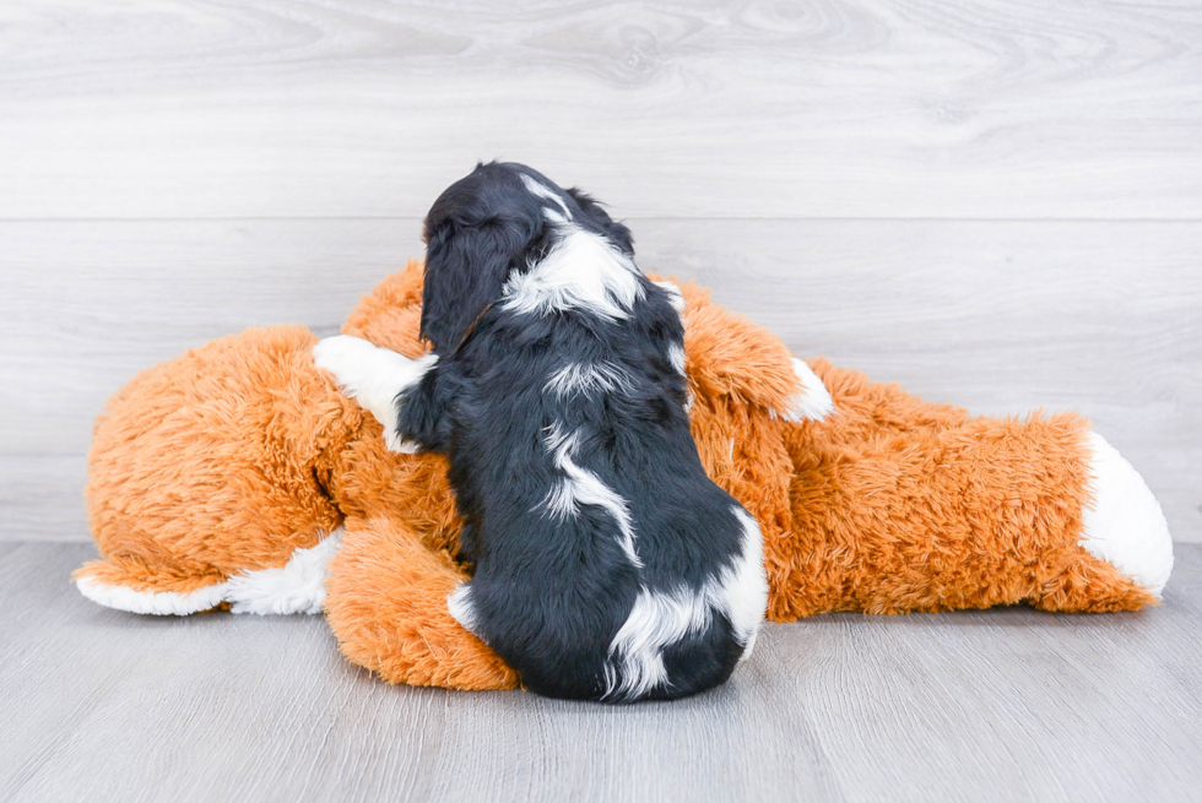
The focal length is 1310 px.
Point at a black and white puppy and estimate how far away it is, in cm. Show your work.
Location: (568, 446)
Edge pixels: (461, 182), (667, 696)
Apparent size = sqrt((667 - 461)^2 + (696 - 182)^2) = 554 px
Real size: about 29.2 cm
Depth = focal length * real size / apparent size = 1310 * 29.2 / 554 = 69.0 cm
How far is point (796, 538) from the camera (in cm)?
79.8
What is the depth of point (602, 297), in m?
0.708
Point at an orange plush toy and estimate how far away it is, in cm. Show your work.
Location: (759, 424)
Edge pixels: (90, 483), (1157, 505)
Apparent size = sqrt((1157 - 90)^2 + (505 - 483)^2) = 1067 px
Real size: about 64.4 cm
Depth = focal length * real size / apparent size = 1310 * 64.4 / 1067 = 79.1 cm
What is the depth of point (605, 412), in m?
0.687
